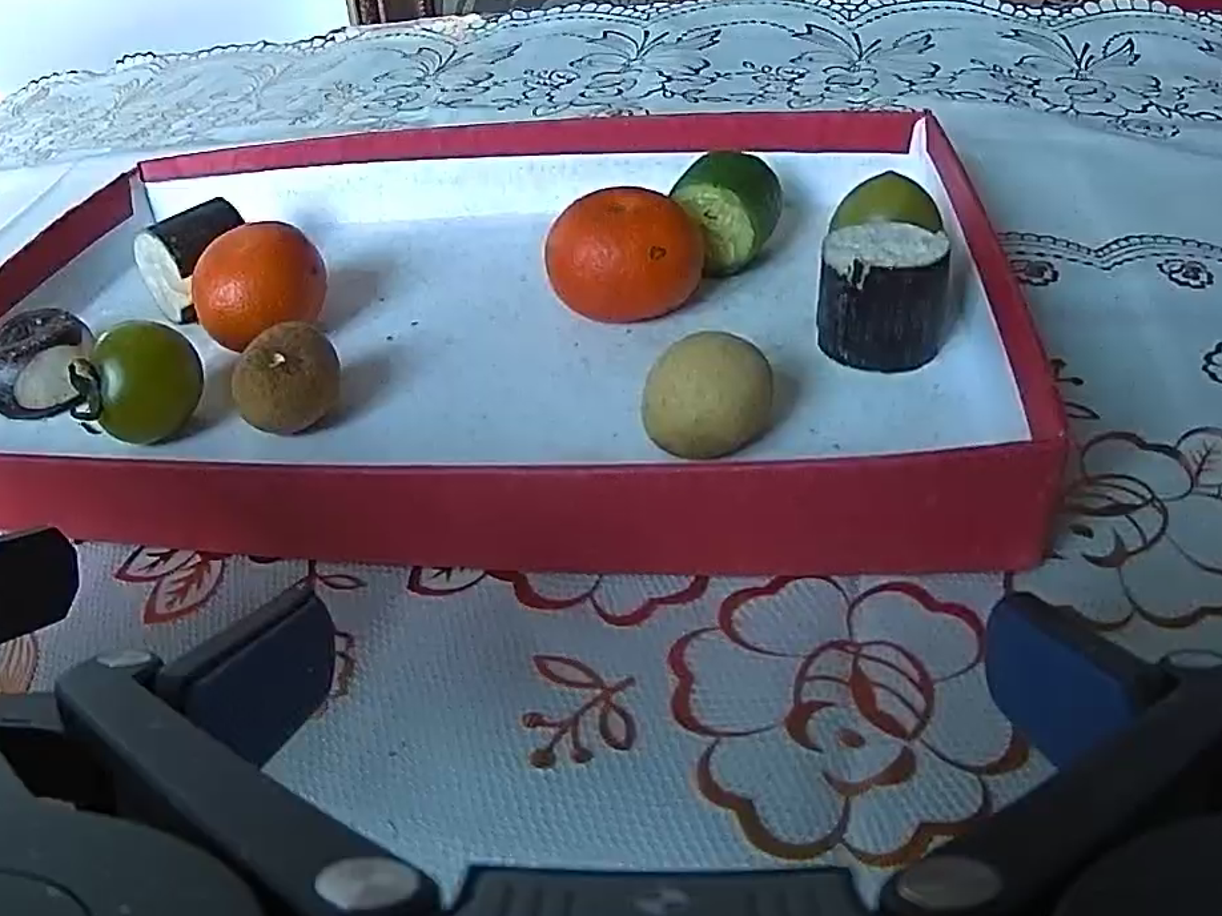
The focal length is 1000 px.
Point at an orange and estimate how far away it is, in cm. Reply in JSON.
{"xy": [624, 249], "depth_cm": 26.8}
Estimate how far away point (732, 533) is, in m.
0.191
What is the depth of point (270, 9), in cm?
85.5
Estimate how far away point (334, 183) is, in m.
0.362
